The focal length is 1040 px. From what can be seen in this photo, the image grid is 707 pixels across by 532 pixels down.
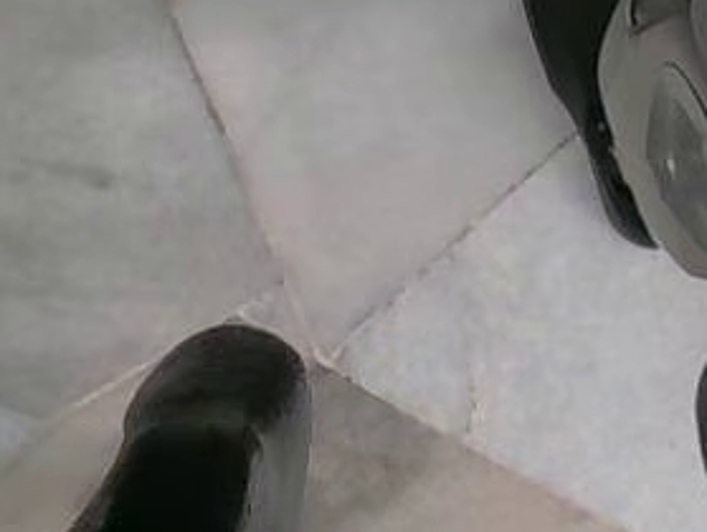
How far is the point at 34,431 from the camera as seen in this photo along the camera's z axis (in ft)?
2.233

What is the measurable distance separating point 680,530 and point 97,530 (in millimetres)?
616

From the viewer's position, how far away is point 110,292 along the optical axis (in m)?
0.645

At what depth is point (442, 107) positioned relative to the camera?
1.913 ft

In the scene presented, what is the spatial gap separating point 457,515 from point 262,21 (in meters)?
0.322

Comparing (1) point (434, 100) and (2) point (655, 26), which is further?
(1) point (434, 100)

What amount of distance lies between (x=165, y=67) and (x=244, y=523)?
0.553m

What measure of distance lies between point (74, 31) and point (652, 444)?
0.417 metres

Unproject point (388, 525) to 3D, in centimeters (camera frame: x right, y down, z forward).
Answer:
(2.3, 16.8, 65.7)

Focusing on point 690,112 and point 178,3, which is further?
point 178,3

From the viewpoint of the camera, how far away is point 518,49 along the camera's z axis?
568 millimetres

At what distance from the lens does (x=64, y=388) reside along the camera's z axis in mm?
668

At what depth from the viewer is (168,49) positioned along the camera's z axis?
60.0cm

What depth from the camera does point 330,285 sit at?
621 mm

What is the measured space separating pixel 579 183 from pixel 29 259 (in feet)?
1.099

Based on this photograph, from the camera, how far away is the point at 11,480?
69.3 cm

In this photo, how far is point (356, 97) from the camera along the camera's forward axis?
1.935 feet

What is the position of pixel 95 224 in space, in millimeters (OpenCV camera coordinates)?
(-154, -24, 635)

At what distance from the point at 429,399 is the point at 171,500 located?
563mm

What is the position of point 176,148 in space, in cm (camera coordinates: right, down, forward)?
(-10.2, -6.8, 61.4)

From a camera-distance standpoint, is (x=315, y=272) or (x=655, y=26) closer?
(x=655, y=26)
